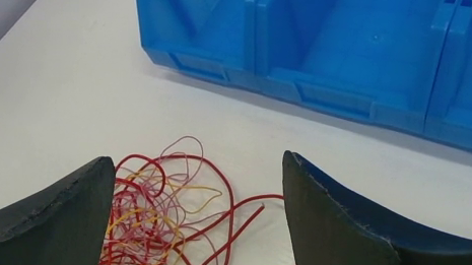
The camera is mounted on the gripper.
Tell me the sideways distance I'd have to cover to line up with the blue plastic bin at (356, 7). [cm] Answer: It comes to 17.4 cm to the right.
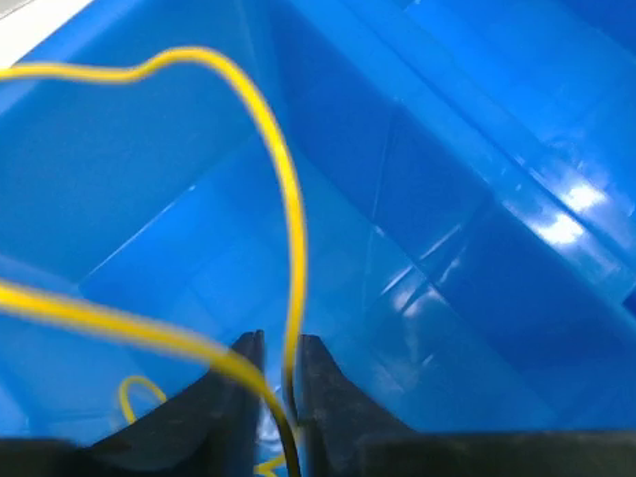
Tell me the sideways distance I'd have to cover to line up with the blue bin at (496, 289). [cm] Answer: It comes to 7.3 cm to the right.
